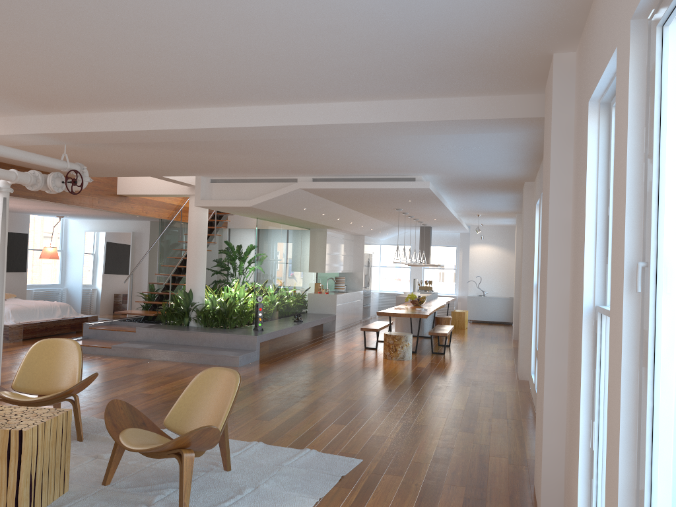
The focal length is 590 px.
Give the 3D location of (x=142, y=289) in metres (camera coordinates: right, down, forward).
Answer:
(-4.60, 0.85, 13.75)

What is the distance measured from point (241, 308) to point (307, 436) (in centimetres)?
529

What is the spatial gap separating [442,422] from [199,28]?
4.14 metres

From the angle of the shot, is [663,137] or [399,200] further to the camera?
[399,200]

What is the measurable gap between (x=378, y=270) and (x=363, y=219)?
4.86 m

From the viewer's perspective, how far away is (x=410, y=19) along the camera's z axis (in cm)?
308

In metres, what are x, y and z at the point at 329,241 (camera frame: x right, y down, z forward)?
(-0.19, -0.28, 13.29)

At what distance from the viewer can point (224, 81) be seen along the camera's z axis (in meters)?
4.27

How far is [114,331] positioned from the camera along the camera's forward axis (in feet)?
31.0

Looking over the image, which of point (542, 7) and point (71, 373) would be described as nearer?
point (542, 7)

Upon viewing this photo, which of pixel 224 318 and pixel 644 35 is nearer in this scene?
pixel 644 35

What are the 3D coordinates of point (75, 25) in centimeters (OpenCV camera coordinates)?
(-149, -129, 332)

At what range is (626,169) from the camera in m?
1.91

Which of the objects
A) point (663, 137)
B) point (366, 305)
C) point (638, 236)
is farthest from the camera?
point (366, 305)

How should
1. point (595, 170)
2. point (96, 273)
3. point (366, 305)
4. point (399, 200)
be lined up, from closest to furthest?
point (595, 170) < point (399, 200) < point (96, 273) < point (366, 305)

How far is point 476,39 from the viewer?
10.9ft

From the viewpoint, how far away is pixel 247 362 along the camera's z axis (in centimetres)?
847

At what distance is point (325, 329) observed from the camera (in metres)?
13.0

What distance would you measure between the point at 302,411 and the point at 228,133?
2.81m

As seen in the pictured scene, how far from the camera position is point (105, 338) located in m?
9.50

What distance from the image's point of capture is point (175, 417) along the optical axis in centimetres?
403

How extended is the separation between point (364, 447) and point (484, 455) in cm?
97

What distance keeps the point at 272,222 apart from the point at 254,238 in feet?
10.8
